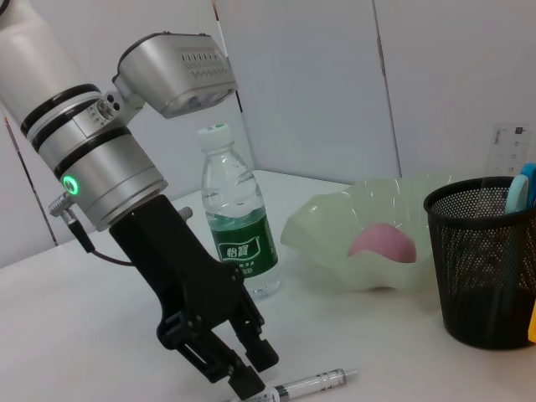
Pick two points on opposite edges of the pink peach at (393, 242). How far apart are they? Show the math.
Actual span ≈ 5.4 cm
Edge pixels: (357, 238), (414, 245)
Apparent span = sqrt((414 - 357)^2 + (245 - 238)^2) = 57 px
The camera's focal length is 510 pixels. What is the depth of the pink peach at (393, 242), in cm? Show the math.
Depth = focal length * actual span / apparent span = 510 * 5.4 / 57 = 48.3 cm
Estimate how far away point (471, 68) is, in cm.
54.2
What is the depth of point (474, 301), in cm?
35.9
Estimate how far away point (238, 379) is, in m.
0.338
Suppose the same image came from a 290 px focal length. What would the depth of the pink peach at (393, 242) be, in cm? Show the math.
Depth = focal length * actual span / apparent span = 290 * 5.4 / 57 = 27.5 cm
